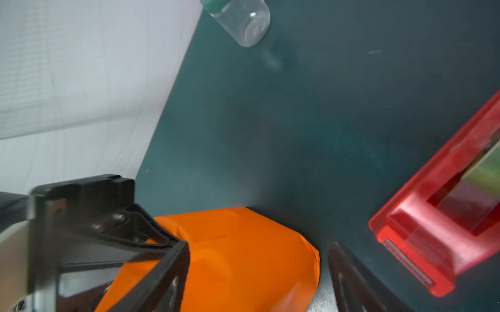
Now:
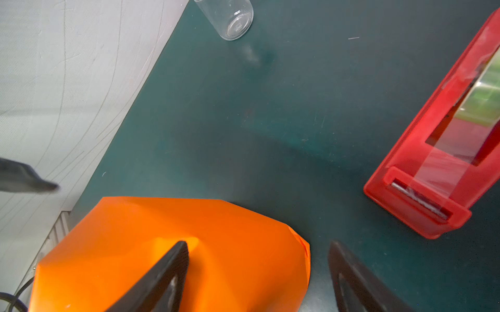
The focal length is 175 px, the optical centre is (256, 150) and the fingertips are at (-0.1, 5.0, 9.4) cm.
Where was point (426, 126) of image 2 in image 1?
[427, 188]
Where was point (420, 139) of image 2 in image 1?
[421, 198]
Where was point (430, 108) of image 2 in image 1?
[435, 167]
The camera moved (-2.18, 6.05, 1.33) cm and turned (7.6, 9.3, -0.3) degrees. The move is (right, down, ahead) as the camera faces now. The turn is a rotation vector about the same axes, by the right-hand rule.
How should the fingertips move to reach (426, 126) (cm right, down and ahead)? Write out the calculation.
Same point in image 1: (427, 188)
Lens distortion: small
With the camera's turn undone = (427, 188) rotated by (-7.6, -9.3, 0.3) degrees = (383, 207)
Shift in y = 207 − 126 = 81 px
Pixels from centre = 207 − 150 = 57 px
Depth = (focal length × move down − pixels from centre × move ahead) ÷ shift = (175 × 6.05 − 57 × 1.33) ÷ 81 = (1058.75 − 75.81) ÷ 81 = 982.94 ÷ 81 = 12.1 cm
Right of the camera ≈ 11.8 cm
Down from the camera ≈ -1.5 cm
Offset = (right, down, depth) − fingertips = (11.8, -1.5, 12.1) − (-0.1, 5.0, 9.4) = (11.9, -6.5, 2.7) cm
Between the fingers? no
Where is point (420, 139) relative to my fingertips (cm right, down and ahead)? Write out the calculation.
Same point in image 1: (421, 198)
Lens distortion: small
With the camera's turn undone = (421, 198) rotated by (-7.6, -9.3, 0.3) degrees = (379, 217)
Shift in y = 217 − 139 = 78 px
Pixels from centre = 217 − 150 = 67 px
Depth = (focal length × move down − pixels from centre × move ahead) ÷ shift = (175 × 6.05 − 67 × 1.33) ÷ 78 = (1058.75 − 89.11) ÷ 78 = 969.64 ÷ 78 = 12.4 cm
Right of the camera = (x − centre x) × depth ÷ focal length = (420 − 256) × 12.4 ÷ 175 = 11.6 cm
Down from the camera = (y − centre y) × depth ÷ focal length = (139 − 150) × 12.4 ÷ 175 = -0.8 cm
Offset = (right, down, depth) − fingertips = (11.6, -0.8, 12.4) − (-0.1, 5.0, 9.4) = (11.7, -5.8, 3.0) cm
Between the fingers? no
